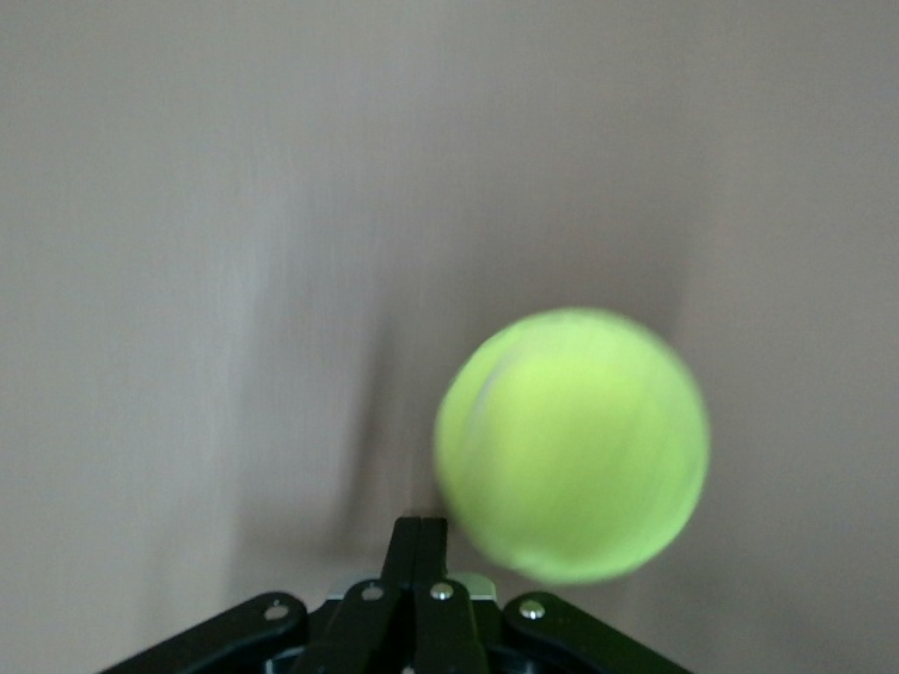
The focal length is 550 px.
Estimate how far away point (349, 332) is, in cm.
15.5
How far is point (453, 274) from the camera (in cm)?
15.8
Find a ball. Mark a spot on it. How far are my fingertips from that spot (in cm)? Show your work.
Where the fingertips would meet: pixel (419, 548), depth: about 16.4 cm
Ball: pixel (572, 427), depth: about 15.1 cm
Ahead = object depth - fingertip depth = 15.1 - 16.4 = -1.3 cm
Right of the fingertips: about 4.3 cm
Down from the fingertips: about -3.9 cm
Total distance = sqrt(ahead^2 + right^2 + down^2) = sqrt((-1.3)^2 + 4.3^2 + (-3.9)^2) = 5.9 cm
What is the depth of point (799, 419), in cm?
17.0
